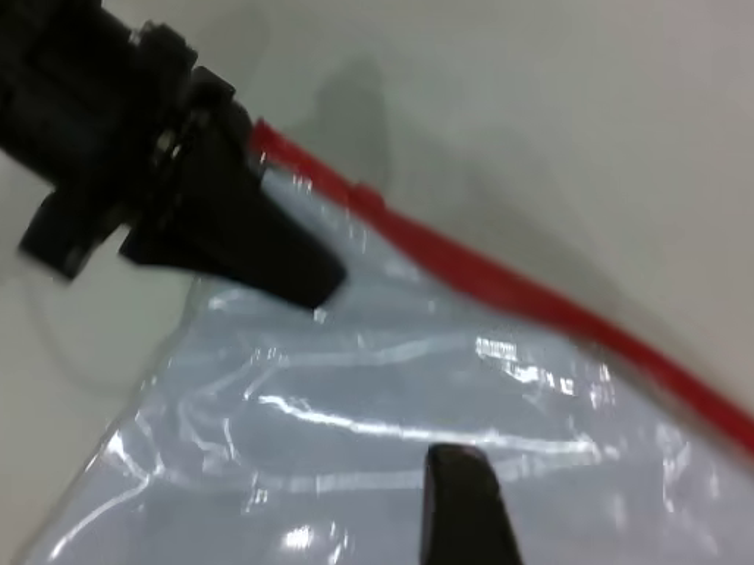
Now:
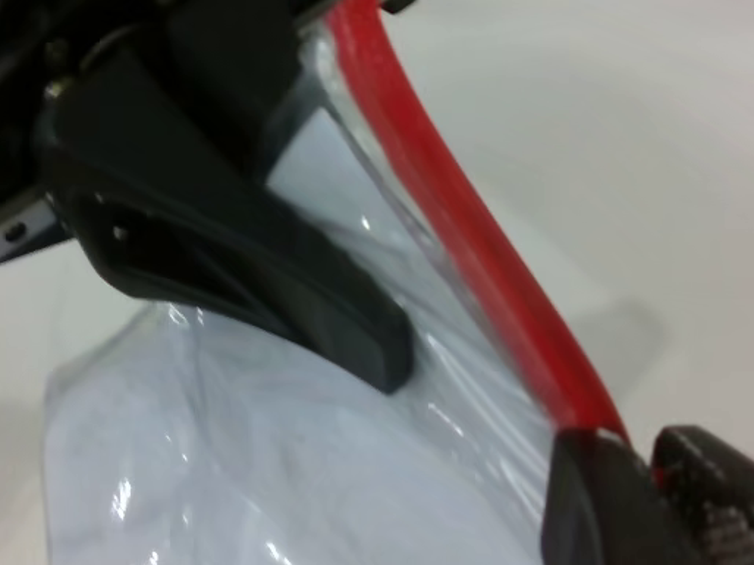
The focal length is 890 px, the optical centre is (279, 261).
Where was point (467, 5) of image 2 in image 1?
out of view
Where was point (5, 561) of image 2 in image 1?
out of view
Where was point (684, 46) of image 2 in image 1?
out of view
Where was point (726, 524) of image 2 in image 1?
on the gripper
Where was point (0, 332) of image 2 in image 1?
out of view
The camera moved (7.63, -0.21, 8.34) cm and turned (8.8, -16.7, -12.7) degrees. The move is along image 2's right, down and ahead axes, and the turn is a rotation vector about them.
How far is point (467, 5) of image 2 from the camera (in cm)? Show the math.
Match in image 1: out of view, so can't triangulate
Estimated depth ≈ 44.3 cm
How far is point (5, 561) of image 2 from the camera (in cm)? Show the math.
Match in image 1: out of view, so can't triangulate
Estimated depth ≈ 35.3 cm
